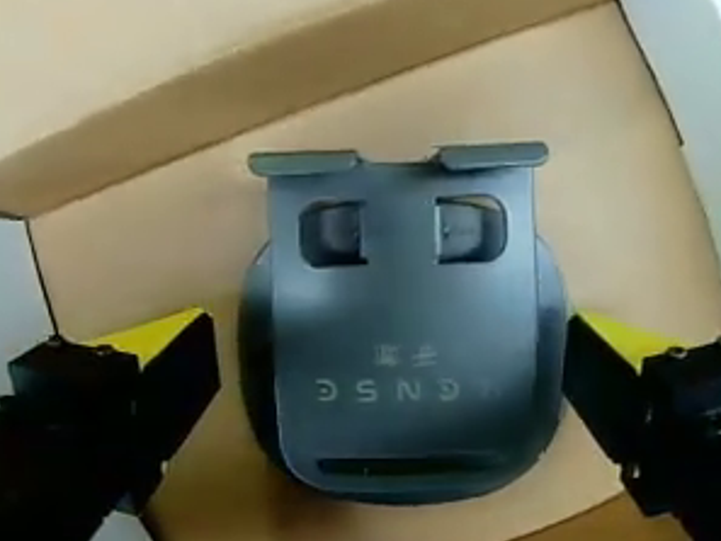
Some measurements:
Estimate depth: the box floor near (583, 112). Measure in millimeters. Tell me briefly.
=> Approximately 115 millimetres.
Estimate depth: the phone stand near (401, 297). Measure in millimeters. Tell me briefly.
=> Approximately 106 millimetres.
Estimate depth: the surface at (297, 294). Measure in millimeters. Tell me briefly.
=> Approximately 108 millimetres.
